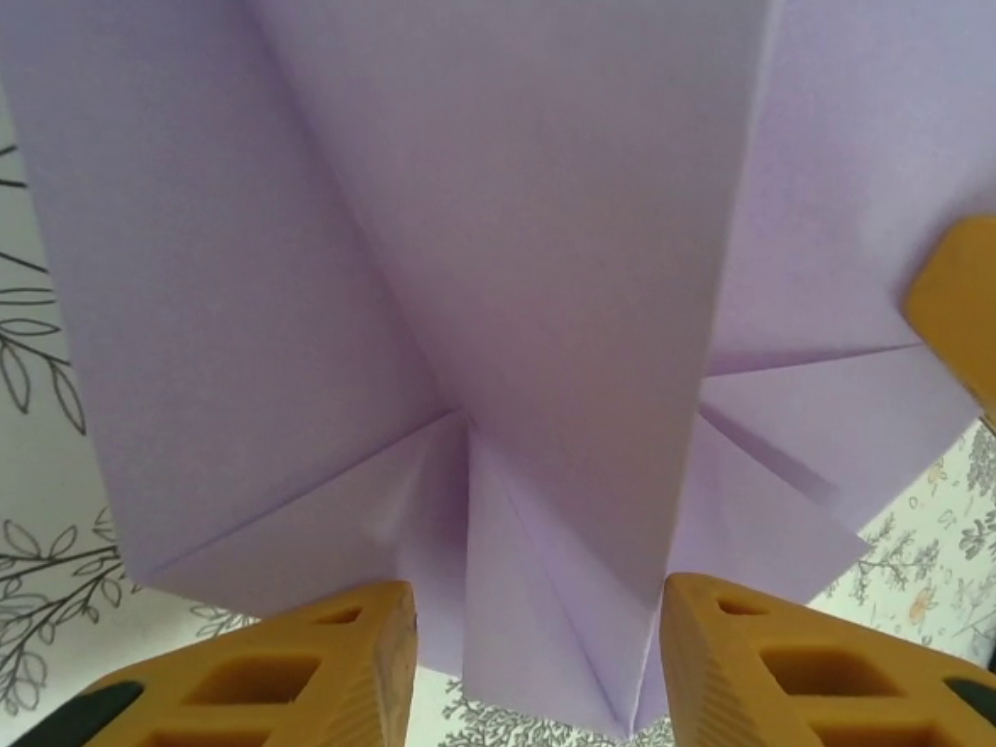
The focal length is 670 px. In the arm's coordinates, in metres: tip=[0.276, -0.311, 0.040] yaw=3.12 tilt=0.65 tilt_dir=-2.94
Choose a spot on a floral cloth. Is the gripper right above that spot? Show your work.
Floral cloth: pixel (974, 546)
Spot straight below the gripper: (499, 575)
Offset right in the picture ≈ 0.255 m
Offset up in the picture ≈ -0.107 m (measured parallel to the ground, though from here the point appears above the landing spot)
Picture right, in the arm's axes = (cos(yaw), sin(yaw)) = (cos(3.12), sin(3.12)) = (-1.000, 0.022)
Picture up, in the arm's axes = (-sin(yaw), cos(yaw)) = (-0.022, -1.000)
Move = offset right × picture right + offset up × picture up = 0.255 × (-1.000, 0.022) + (-0.107) × (-0.022, -1.000) = (-0.253, 0.113) m
Goal = tip + move = (0.276, -0.311) + (-0.253, 0.113) = (0.023, -0.198) m
Length of the move = √((-0.253)² + 0.113²) = 0.277 m
Lined up (within 0.02 m)? 0.277 ≥ 0.02, so no
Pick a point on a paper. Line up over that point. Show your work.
Paper: pixel (244, 148)
Spot straight below the gripper: (499, 575)
Offset right in the picture ≈ -0.024 m
Offset up in the picture ≈ 0.062 m
Picture right, in the arm's axes = (cos(yaw), sin(yaw)) = (cos(3.12), sin(3.12)) = (-1.000, 0.022)
Picture up, in the arm's axes = (-sin(yaw), cos(yaw)) = (-0.022, -1.000)
Move = offset right × picture right + offset up × picture up = -0.024 × (-1.000, 0.022) + 0.062 × (-0.022, -1.000) = (0.023, -0.063) m
Goal = tip + move = (0.276, -0.311) + (0.023, -0.063) = (0.299, -0.374) m
Length of the move = √(0.023² + (-0.063)²) = 0.067 m
Lined up to begin with (within 0.02 m)? 0.067 ≥ 0.02, so no
